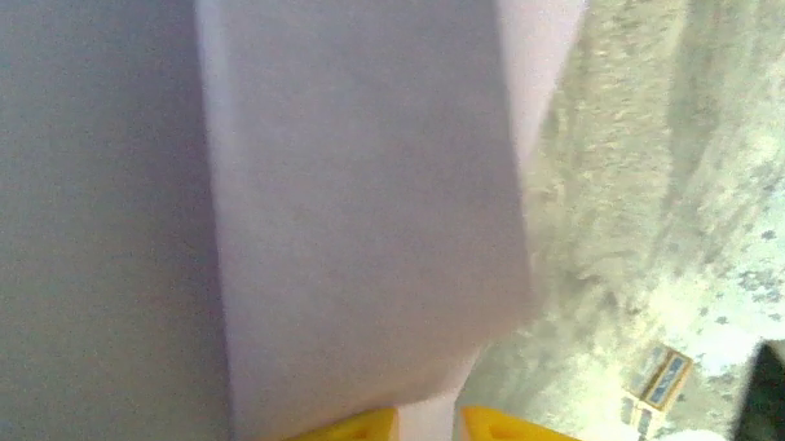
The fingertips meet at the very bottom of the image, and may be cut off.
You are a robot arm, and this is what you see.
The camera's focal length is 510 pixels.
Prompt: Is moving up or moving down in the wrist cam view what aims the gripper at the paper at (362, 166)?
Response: up

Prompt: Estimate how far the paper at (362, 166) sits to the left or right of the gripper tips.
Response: left: 9 millimetres

